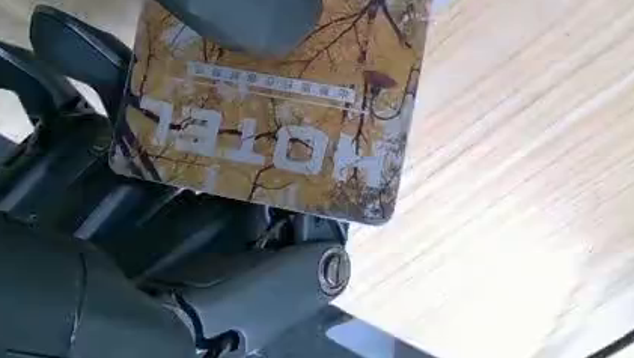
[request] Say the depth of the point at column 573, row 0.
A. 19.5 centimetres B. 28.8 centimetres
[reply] A
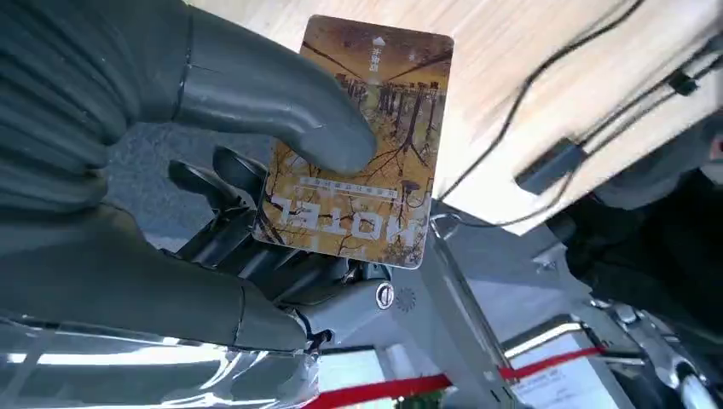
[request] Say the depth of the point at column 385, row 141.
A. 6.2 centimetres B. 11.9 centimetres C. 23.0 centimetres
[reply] B
